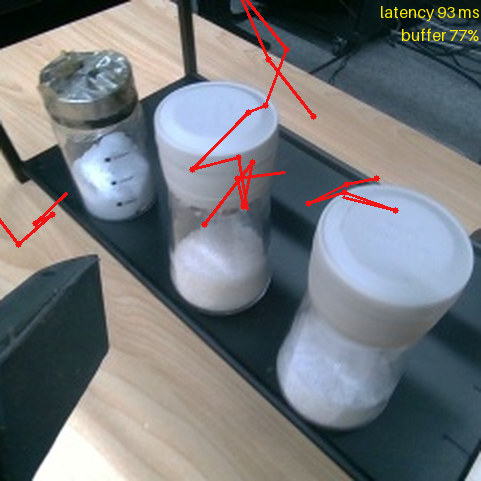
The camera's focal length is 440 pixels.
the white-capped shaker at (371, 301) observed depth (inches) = 5.9
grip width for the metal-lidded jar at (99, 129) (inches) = 2.2
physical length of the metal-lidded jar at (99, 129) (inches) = 4.6
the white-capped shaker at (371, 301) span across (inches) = 2.0
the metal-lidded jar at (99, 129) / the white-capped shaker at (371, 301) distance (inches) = 8.1
